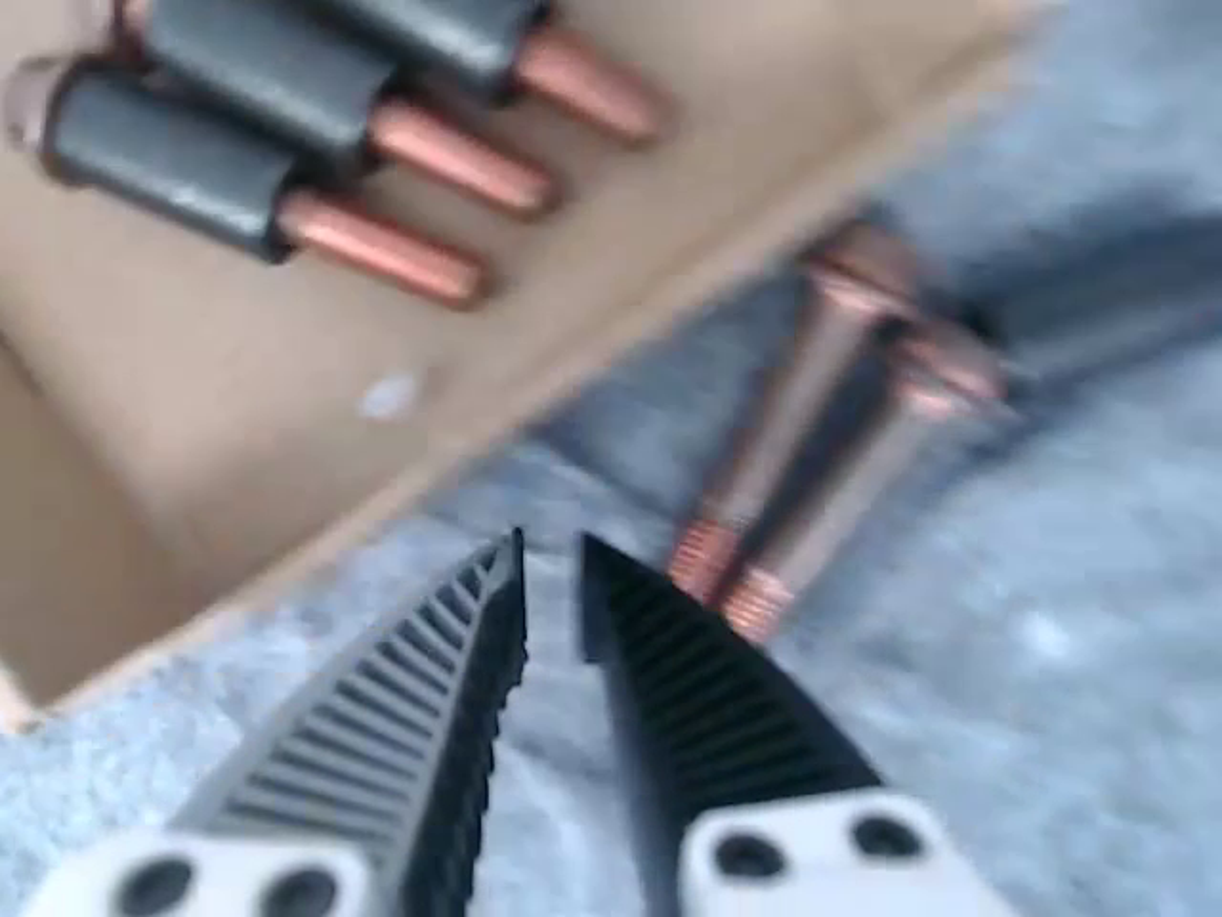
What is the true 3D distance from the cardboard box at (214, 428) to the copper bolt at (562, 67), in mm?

86

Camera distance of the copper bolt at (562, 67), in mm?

125

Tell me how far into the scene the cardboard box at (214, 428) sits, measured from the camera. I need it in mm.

152

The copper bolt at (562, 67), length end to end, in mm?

23

